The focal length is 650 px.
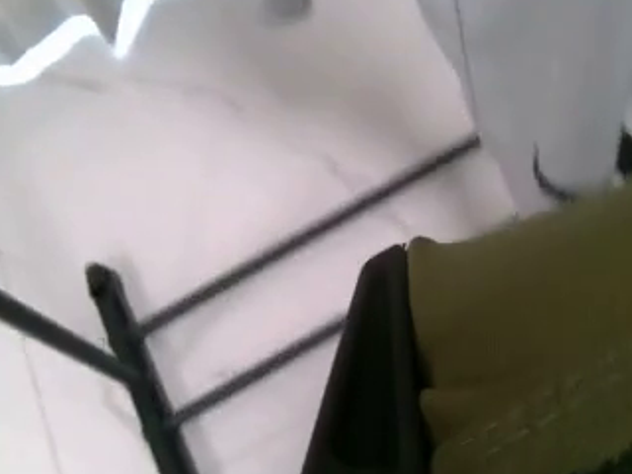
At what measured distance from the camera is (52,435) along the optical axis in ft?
2.812

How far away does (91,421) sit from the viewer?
0.854 meters

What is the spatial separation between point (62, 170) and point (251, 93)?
13.06 inches

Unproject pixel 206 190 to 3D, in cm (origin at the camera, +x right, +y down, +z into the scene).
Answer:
(-16.4, -6.9, 99.4)

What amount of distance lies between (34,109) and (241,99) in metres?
0.376

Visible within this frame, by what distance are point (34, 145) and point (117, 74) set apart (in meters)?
0.184

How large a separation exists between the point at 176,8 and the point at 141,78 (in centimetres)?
15.3

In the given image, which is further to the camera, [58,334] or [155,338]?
[155,338]

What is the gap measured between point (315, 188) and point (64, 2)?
0.575 m

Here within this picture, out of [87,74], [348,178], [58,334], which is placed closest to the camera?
[58,334]

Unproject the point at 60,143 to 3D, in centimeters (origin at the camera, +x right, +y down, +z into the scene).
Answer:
(-42.2, -15.4, 110.4)

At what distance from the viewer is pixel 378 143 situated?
967mm

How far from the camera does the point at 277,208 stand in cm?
95.2

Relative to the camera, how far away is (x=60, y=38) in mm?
1199

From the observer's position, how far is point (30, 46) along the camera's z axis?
1194mm

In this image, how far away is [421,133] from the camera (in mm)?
958

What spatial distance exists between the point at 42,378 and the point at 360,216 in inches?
19.53

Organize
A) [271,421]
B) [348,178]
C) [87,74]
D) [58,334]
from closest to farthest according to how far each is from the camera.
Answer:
[58,334]
[271,421]
[348,178]
[87,74]

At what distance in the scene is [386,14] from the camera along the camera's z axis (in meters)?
1.087

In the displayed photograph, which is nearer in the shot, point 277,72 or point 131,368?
point 131,368

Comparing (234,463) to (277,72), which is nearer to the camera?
(234,463)

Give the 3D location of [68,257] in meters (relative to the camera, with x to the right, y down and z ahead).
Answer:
(-0.372, 0.033, 0.992)

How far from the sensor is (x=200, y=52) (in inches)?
44.52
